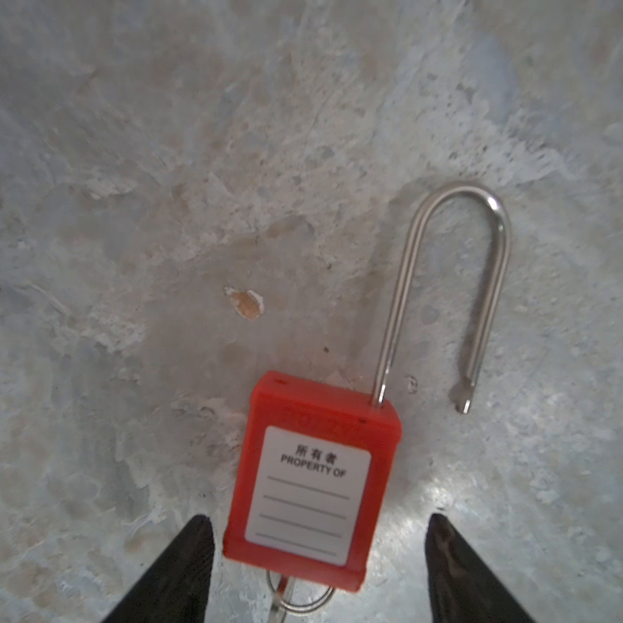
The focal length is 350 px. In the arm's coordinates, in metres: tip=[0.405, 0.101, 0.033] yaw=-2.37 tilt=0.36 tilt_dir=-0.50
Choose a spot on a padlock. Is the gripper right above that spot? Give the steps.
Padlock: pixel (323, 433)
Spot straight below the gripper: (306, 536)
Offset right in the image ~ 0.005 m
Offset up in the image ~ 0.026 m
Image right, in the arm's axes = (cos(yaw), sin(yaw)) = (cos(-2.37), sin(-2.37)) = (-0.717, -0.697)
Image up, in the arm's axes = (-sin(yaw), cos(yaw)) = (0.697, -0.717)
Move = offset right * image right + offset up * image up = 0.005 * (-0.717, -0.697) + 0.026 * (0.697, -0.717) = (0.015, -0.022) m
Goal = tip + move = (0.405, 0.101) + (0.015, -0.022) = (0.420, 0.079) m
Distance to move = sqrt(0.015**2 + (-0.022)**2) = 0.027 m
Lined up (within 0.02 m)? 0.027 >= 0.02, so no
